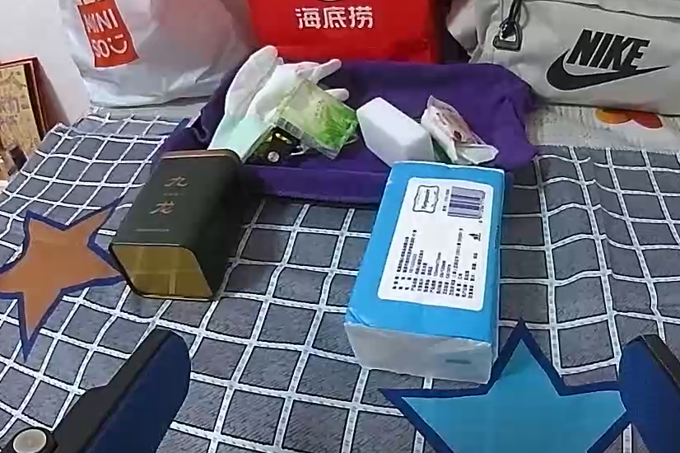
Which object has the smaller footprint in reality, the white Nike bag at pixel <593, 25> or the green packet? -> the green packet
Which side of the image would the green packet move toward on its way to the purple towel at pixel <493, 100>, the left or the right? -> right
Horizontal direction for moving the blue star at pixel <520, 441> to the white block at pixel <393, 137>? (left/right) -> left
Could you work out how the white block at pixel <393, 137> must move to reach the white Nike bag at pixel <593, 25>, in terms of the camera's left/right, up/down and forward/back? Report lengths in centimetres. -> right: 21.7 centimetres, up: 13.4 centimetres and forward: 6.6 centimetres
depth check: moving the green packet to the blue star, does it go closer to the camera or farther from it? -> closer
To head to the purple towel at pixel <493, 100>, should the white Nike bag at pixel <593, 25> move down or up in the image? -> down
